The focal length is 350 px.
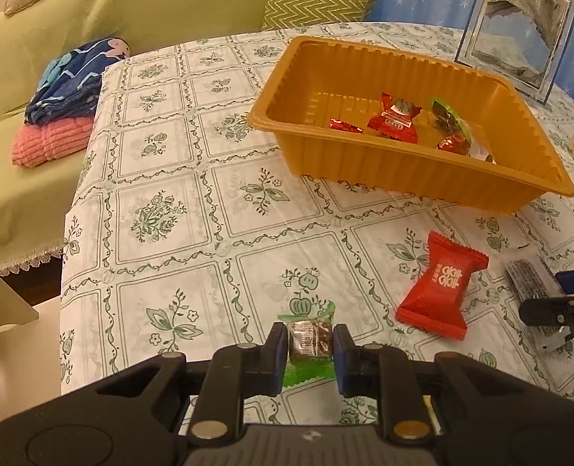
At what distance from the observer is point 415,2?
0.95m

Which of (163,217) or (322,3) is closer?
(163,217)

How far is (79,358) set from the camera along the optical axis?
18.5 centimetres

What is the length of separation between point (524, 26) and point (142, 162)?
0.59m

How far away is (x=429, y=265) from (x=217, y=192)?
0.17 metres

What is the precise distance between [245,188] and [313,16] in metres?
0.96

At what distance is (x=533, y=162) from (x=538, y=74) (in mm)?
300

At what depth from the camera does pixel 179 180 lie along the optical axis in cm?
28.9

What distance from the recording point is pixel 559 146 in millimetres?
365

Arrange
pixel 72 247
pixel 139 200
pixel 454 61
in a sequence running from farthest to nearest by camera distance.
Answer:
pixel 454 61
pixel 139 200
pixel 72 247

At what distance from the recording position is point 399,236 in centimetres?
25.3

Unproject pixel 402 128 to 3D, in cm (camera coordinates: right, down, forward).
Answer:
(11.2, -10.4, 31.6)

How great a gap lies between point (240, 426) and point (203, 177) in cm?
25.4

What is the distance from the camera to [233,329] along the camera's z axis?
20.5 cm

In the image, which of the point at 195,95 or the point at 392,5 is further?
the point at 392,5

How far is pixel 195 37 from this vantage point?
1142 mm

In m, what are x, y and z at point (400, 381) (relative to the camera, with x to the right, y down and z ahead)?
(0.029, 0.038, 0.079)

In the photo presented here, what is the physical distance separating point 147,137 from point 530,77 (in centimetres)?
56.8

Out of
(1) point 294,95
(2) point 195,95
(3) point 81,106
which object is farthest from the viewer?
(3) point 81,106

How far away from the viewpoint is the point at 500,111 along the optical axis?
32.9cm

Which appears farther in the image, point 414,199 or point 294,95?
point 294,95

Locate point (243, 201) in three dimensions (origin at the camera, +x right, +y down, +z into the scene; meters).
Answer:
(-0.035, -0.025, 0.274)

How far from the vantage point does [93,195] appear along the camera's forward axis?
276 mm
